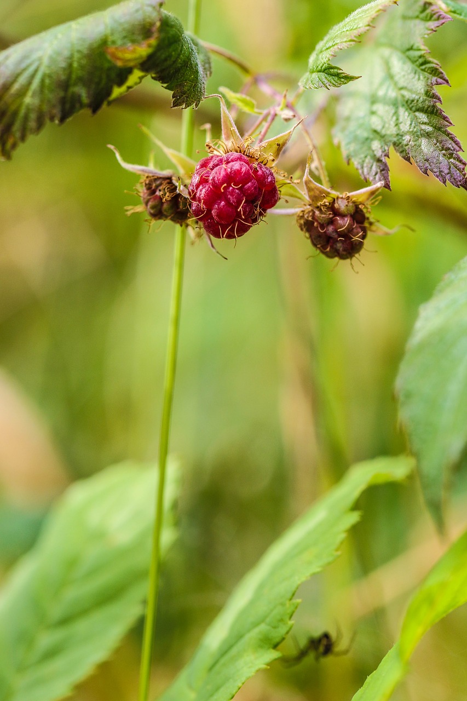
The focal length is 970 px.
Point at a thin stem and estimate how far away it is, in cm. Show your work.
Pixel: (303, 127)
Endpoints: (261, 75), (329, 187)
Size in pixels = sqrt((329 - 261)**2 + (187 - 75)**2) = 131 px
Actual size ~ 2.1 cm
Depth = focal length * actual size / size in pixels = 970 * 2.1 / 131 = 15.5 cm
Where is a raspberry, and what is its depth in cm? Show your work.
Pixel: (231, 193)
Endpoints: (192, 213), (272, 173)
Size in pixels = sqrt((272 - 192)**2 + (213 - 173)**2) = 89 px
Actual size ~ 1.3 cm
Depth = focal length * actual size / size in pixels = 970 * 1.3 / 89 = 14.2 cm
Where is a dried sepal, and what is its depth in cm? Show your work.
Pixel: (139, 167)
Endpoints: (107, 147), (171, 177)
Size in pixels = sqrt((171 - 107)**2 + (177 - 147)**2) = 71 px
Actual size ~ 1.1 cm
Depth = focal length * actual size / size in pixels = 970 * 1.1 / 71 = 15.0 cm
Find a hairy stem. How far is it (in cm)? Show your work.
Pixel: (229, 57)
Endpoints: (203, 41), (253, 73)
Size in pixels = sqrt((253 - 203)**2 + (73 - 41)**2) = 59 px
Actual size ~ 1.1 cm
Depth = focal length * actual size / size in pixels = 970 * 1.1 / 59 = 18.1 cm
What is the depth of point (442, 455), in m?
0.129
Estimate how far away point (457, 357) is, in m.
0.133
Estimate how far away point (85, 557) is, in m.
0.222
